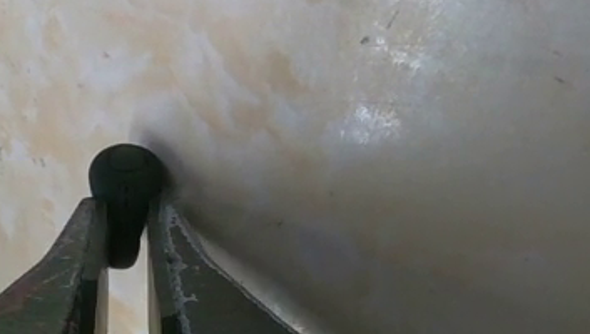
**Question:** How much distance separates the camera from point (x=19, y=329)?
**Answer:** Approximately 8 centimetres.

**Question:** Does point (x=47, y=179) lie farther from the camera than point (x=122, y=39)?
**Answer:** Yes.

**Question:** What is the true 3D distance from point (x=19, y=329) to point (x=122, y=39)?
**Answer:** Approximately 9 centimetres.

